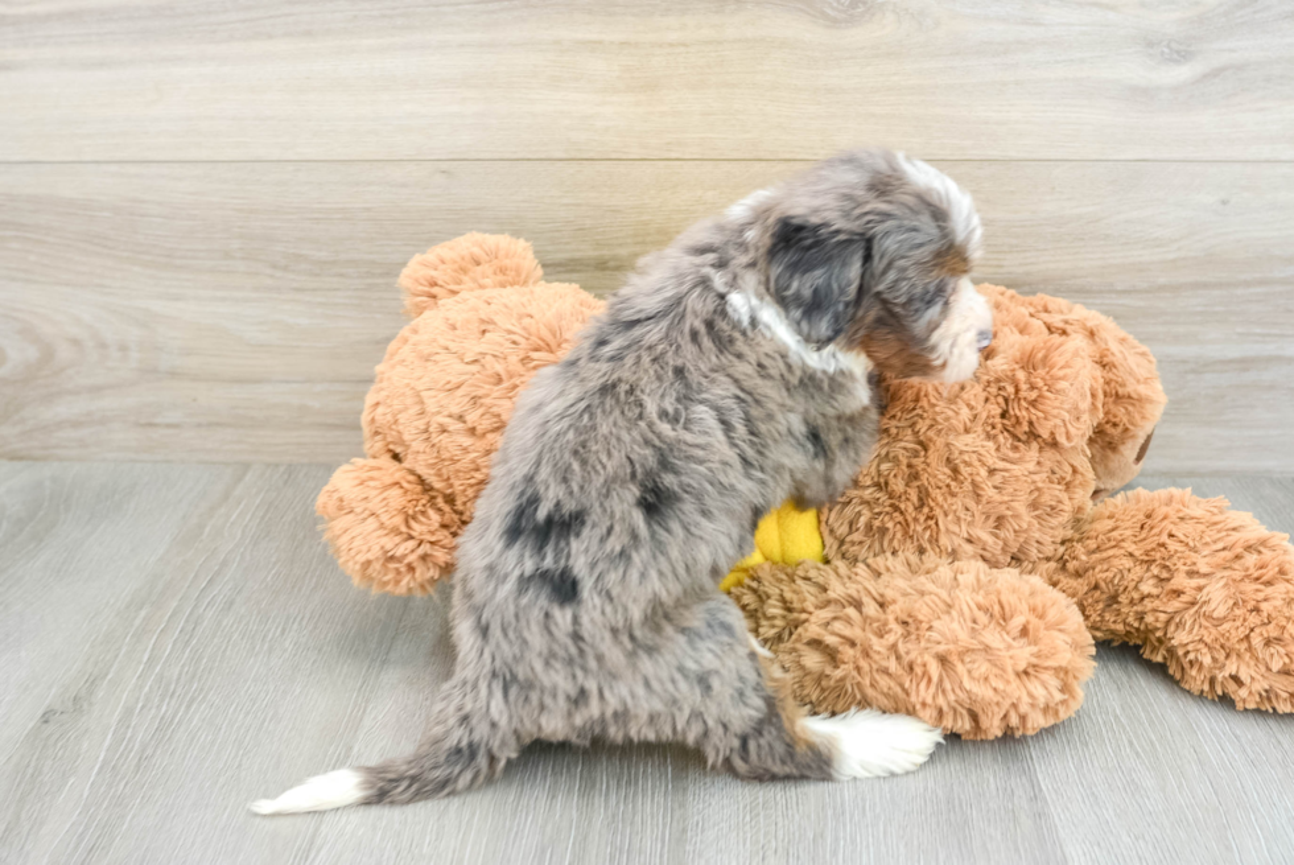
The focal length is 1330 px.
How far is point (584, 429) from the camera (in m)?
0.582
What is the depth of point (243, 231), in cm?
79.7
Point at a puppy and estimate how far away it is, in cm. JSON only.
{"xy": [691, 489], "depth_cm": 57.8}
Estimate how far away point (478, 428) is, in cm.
66.4
